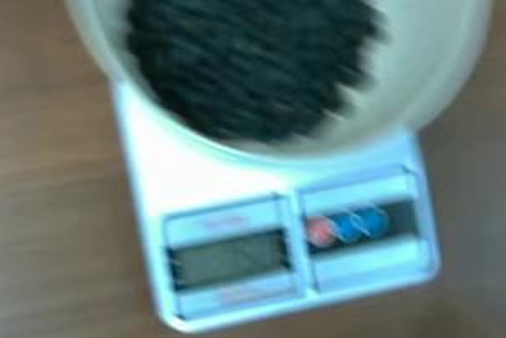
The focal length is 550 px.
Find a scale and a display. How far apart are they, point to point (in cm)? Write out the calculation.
Scale: pixel (289, 228), depth ≈ 28.9 cm
Display: pixel (240, 257), depth ≈ 28.6 cm
Gap across the image ≈ 3.0 cm
Depth gap = 28.9 − 28.6 = 0.3 cm
Distance = √(gap across the image² + depth gap²) = √(3.0² + 0.3²) = 3.0 cm
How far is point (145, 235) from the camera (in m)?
0.300
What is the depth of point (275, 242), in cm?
28.8
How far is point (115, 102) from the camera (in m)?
0.307
